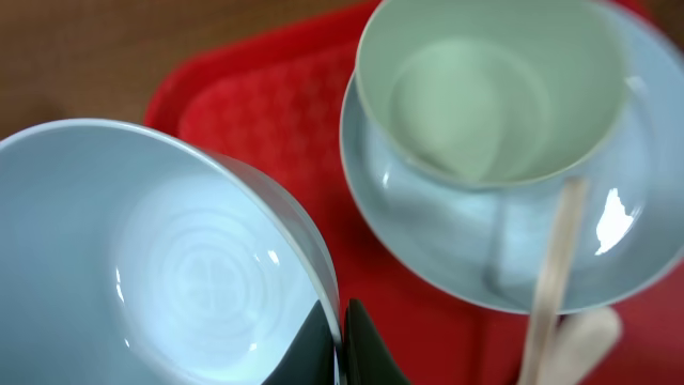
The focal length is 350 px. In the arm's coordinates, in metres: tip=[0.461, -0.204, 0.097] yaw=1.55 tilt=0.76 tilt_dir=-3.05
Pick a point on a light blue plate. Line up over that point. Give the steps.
Light blue plate: pixel (466, 236)
Where the gripper would land: (359, 309)
Offset right in the image ≈ 0.058 m
Offset up in the image ≈ 0.036 m
Image right, in the arm's axes = (cos(yaw), sin(yaw)) = (cos(1.55), sin(1.55)) = (0.021, 1.000)
Image up, in the arm's axes = (-sin(yaw), cos(yaw)) = (-1.000, 0.021)
Move = offset right × image right + offset up × image up = 0.058 × (0.021, 1.000) + 0.036 × (-1.000, 0.021) = (-0.035, 0.059) m
Target = tip + move = (0.461, -0.204) + (-0.035, 0.059) = (0.426, -0.145) m
Length of the move = √((-0.035)² + 0.059²) = 0.069 m
Lined up before moving (within 0.02 m)? 0.069 ≥ 0.02, so no
